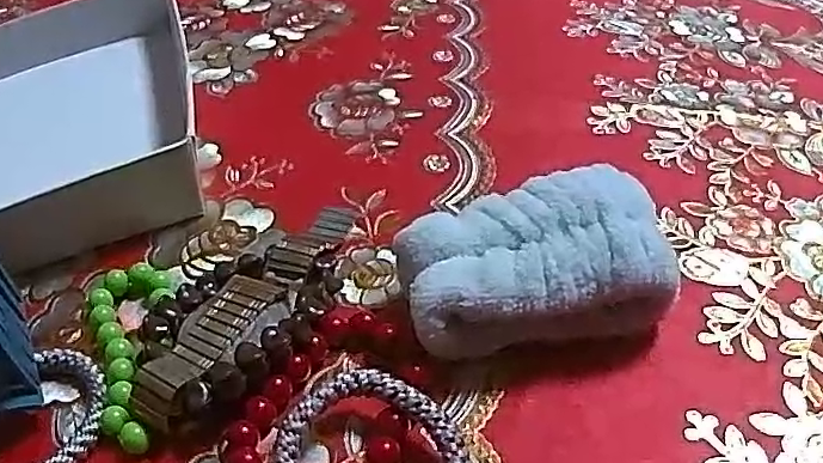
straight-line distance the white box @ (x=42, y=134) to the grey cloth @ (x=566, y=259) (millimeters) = 280
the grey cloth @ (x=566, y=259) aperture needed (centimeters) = 4.9
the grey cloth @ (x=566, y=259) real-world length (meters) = 0.078
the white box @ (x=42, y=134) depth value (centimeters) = 30.5
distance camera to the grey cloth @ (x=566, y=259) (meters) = 0.214
